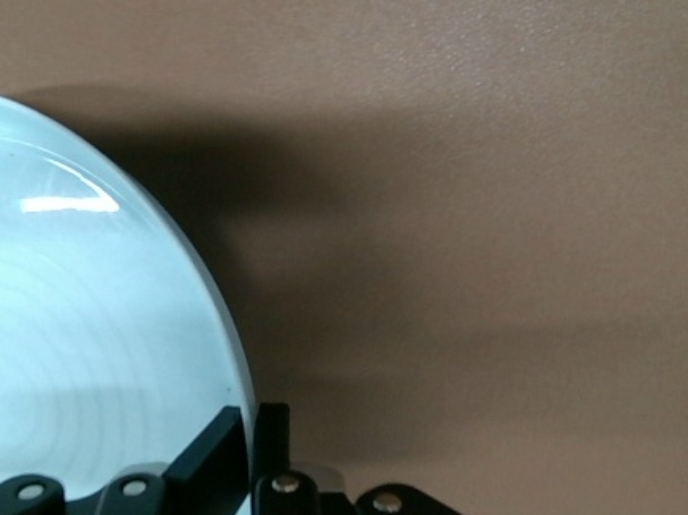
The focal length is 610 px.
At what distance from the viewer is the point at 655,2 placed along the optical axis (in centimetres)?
16.6

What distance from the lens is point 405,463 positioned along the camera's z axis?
20.0cm

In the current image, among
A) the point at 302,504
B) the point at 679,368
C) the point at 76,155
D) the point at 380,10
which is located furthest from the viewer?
the point at 679,368

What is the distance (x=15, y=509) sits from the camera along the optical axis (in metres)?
0.105

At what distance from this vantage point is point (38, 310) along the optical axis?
0.165m

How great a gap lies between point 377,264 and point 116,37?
4.02 inches

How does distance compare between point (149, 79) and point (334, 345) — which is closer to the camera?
point (149, 79)

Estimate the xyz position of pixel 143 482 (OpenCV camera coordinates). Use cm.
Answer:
(-3.8, 4.2, 11.4)

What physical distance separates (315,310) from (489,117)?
76 millimetres

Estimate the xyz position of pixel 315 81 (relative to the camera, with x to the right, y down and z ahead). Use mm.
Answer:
(-8, -50, 172)

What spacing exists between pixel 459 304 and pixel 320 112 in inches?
2.76

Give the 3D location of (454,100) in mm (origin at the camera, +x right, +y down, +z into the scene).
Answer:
(31, -44, 173)

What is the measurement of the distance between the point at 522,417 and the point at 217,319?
0.105m

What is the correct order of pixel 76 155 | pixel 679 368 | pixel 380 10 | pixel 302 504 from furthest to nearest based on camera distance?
1. pixel 679 368
2. pixel 380 10
3. pixel 76 155
4. pixel 302 504

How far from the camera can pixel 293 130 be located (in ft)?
0.577

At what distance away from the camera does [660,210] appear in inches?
7.09

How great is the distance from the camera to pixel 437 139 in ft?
0.577

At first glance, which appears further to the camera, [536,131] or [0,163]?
[536,131]

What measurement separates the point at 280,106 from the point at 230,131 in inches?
0.66

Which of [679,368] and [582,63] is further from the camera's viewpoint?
[679,368]

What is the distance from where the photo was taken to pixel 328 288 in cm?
18.8

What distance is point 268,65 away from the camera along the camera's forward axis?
17.1 cm

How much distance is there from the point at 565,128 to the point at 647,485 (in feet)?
0.371
